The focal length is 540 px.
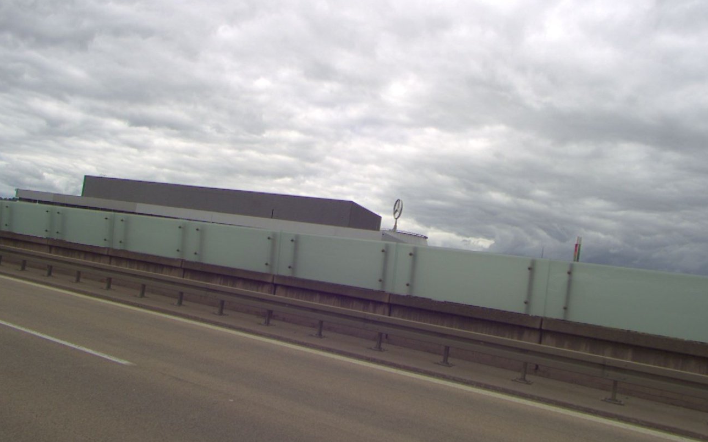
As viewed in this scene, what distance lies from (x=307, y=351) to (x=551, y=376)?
4.29 m

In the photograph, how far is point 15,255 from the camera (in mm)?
15550

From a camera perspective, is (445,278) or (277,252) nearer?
(445,278)

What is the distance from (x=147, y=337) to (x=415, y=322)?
16.8ft

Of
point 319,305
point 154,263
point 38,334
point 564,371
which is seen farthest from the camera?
point 154,263

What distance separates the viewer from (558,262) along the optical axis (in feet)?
31.9

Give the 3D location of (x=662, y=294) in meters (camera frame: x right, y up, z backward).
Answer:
(4.98, -1.16, -8.90)

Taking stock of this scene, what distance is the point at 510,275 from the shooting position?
10.1 metres

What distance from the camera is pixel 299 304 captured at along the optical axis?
1066 cm

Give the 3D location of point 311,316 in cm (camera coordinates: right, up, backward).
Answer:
(-83, -181, -1048)

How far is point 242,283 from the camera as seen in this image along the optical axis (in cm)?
1313

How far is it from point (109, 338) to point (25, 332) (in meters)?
1.11

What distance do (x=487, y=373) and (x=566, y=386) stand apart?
1276 millimetres

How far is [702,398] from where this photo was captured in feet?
24.1

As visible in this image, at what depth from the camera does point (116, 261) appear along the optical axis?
1541cm

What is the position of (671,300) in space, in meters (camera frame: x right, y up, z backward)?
(5.07, -1.23, -8.81)

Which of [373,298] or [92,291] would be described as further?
[92,291]

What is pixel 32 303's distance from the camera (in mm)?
10241

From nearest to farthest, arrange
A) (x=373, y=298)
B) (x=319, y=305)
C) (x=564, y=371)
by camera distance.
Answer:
(x=564, y=371)
(x=319, y=305)
(x=373, y=298)

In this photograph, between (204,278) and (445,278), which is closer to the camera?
(445,278)

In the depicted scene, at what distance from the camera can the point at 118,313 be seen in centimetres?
1061

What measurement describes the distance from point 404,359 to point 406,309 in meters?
1.58

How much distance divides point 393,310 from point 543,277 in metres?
3.03
